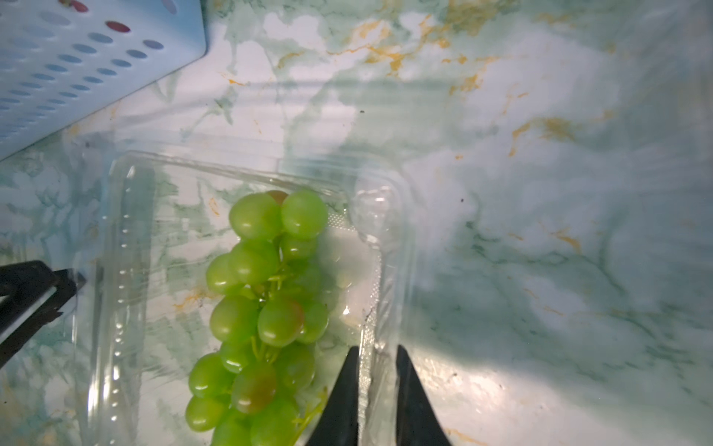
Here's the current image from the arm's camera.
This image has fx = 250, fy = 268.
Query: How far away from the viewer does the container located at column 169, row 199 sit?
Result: ~17.1cm.
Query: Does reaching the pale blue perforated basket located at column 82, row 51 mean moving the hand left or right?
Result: Left.
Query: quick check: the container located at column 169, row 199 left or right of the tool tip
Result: Left.
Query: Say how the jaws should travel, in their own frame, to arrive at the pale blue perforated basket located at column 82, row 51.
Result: 16.4cm to the left, 10.3cm up, 10.1cm forward.
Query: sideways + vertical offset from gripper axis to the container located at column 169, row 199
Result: 14.0cm to the left, 2.3cm up.
